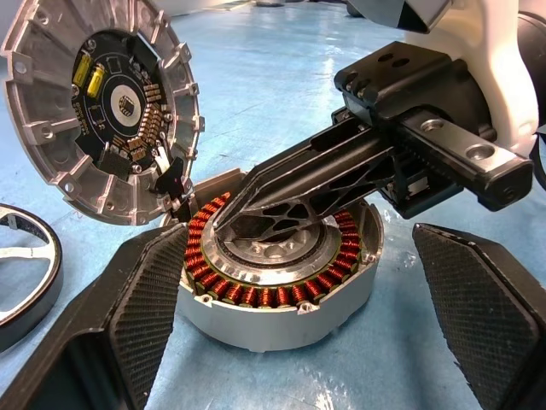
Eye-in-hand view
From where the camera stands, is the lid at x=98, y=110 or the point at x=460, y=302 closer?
the point at x=460, y=302
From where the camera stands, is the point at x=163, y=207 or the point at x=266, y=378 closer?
the point at x=266, y=378
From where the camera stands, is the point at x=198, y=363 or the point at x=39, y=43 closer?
the point at x=39, y=43
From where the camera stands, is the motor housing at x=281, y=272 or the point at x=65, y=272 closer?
the motor housing at x=281, y=272
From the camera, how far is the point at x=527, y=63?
110 mm
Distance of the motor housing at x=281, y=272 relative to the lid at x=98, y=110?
87 mm
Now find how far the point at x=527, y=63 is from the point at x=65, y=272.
212 mm
